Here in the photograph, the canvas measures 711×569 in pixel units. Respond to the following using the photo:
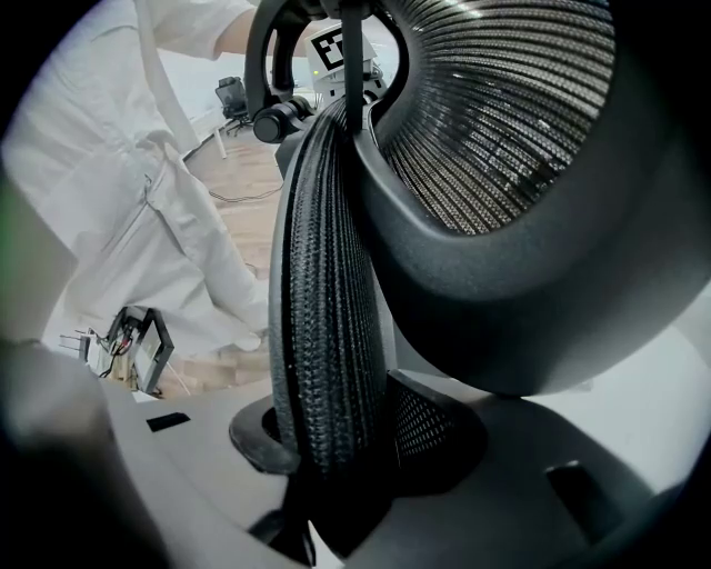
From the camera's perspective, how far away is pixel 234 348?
0.958 metres
